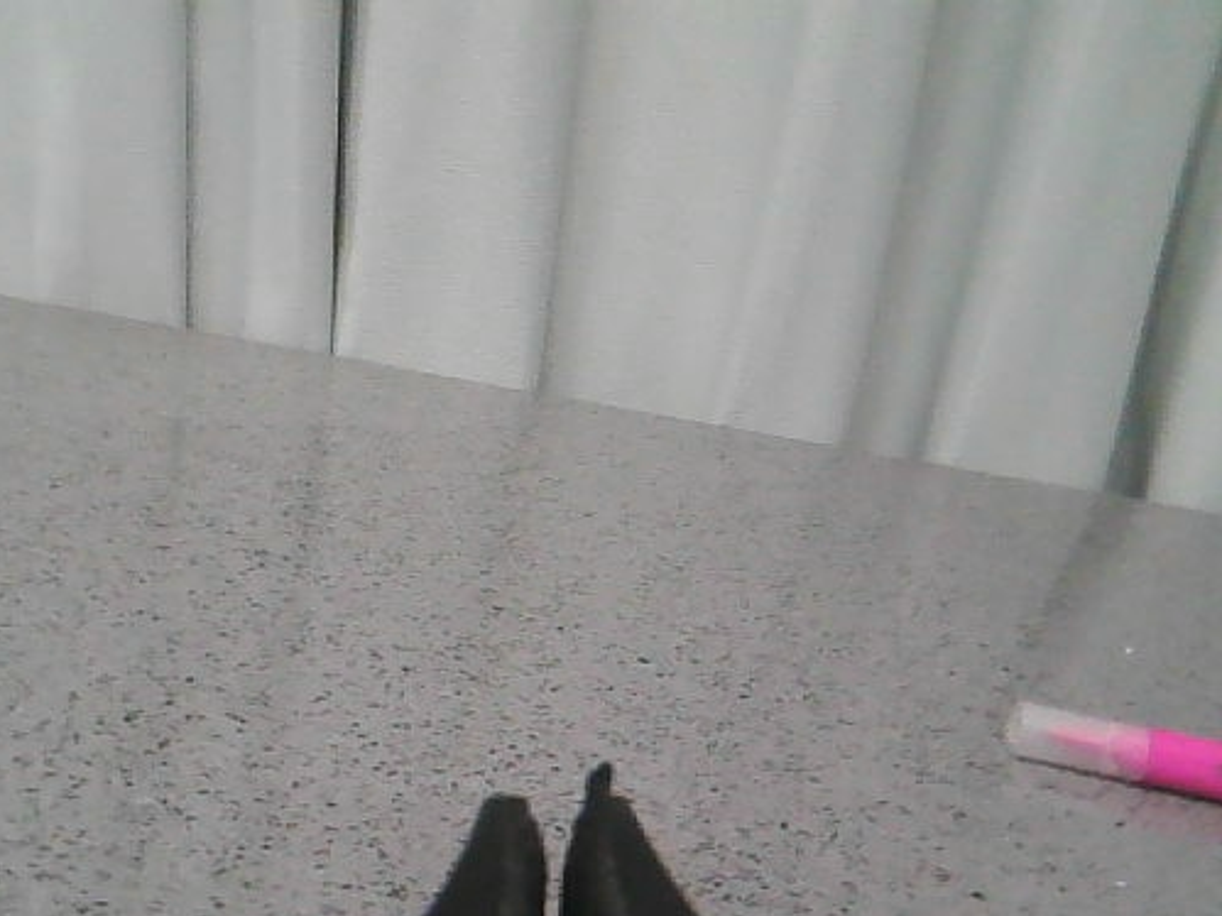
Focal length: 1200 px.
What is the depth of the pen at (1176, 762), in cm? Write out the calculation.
Physical span ≈ 1.6 cm
Edge pixels: (1171, 790), (1183, 733)
Apparent span = sqrt((1183 - 1171)^2 + (790 - 733)^2) = 58 px
Distance = focal length * physical span / apparent span = 1200 * 1.6 / 58 = 33.1 cm
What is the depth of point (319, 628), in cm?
34.2
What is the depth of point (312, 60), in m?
0.553
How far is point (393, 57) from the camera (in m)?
0.548
